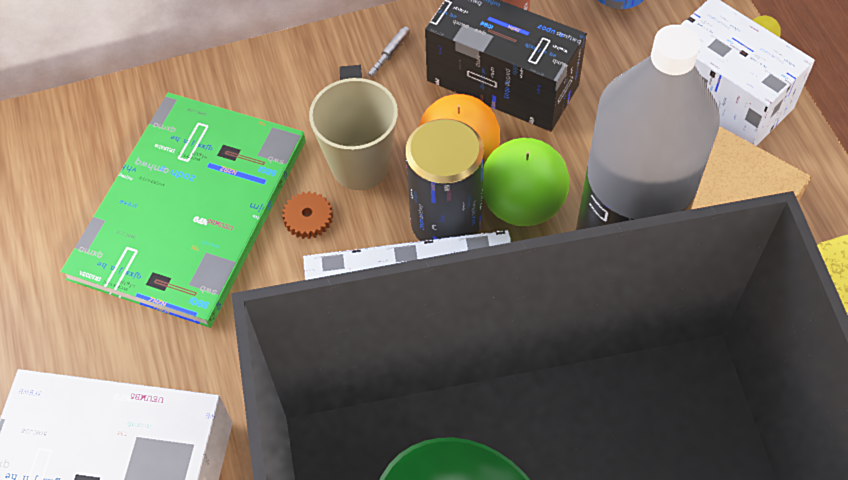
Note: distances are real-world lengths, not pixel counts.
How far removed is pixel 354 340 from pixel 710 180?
0.380 m

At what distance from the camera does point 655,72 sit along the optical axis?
2.446 ft

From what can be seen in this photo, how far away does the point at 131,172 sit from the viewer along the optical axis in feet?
3.439

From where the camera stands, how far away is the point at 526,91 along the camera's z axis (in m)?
1.046

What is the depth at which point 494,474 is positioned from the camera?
2.746ft

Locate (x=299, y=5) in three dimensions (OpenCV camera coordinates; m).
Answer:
(-0.139, -0.262, 1.230)

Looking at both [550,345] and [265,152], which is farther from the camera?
[265,152]

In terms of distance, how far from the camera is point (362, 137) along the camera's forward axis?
106.8 centimetres

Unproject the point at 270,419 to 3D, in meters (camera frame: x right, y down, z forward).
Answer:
(-0.109, 0.128, 0.784)

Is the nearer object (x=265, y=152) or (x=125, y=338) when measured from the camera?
(x=125, y=338)

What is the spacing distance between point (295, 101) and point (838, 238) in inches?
20.91

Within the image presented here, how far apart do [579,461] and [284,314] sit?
293 mm

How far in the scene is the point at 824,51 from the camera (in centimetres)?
203.4

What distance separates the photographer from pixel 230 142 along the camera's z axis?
1.063m

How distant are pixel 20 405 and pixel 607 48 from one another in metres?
0.658

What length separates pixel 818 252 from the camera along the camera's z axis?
0.753 m

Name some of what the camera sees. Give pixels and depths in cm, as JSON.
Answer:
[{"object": "cup", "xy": [355, 125], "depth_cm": 105.5}]

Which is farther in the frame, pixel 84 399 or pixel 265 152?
pixel 265 152
